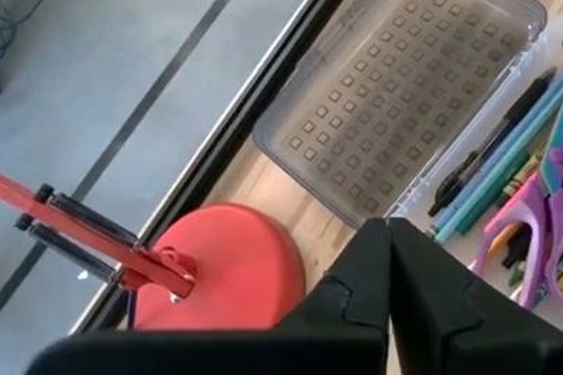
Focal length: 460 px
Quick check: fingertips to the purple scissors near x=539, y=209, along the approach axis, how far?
Close to 16.4 cm.
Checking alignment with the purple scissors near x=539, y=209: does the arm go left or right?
Right, I think.
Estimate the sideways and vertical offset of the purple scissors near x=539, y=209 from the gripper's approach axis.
It's 10.9 cm right and 7.0 cm down.
